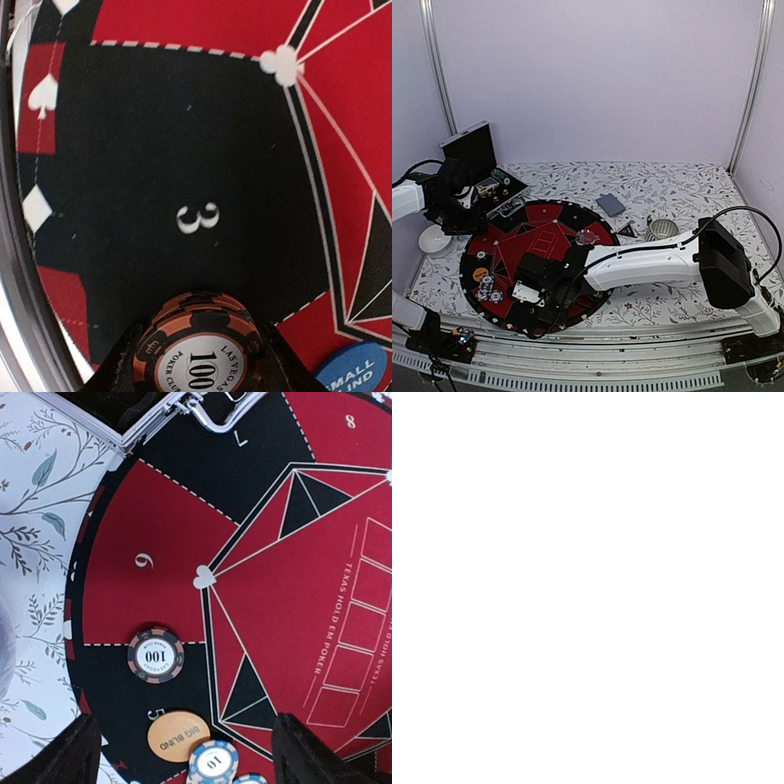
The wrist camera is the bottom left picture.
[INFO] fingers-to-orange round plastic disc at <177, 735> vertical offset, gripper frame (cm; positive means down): 10.1
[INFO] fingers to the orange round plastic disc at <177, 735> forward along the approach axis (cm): 6.5
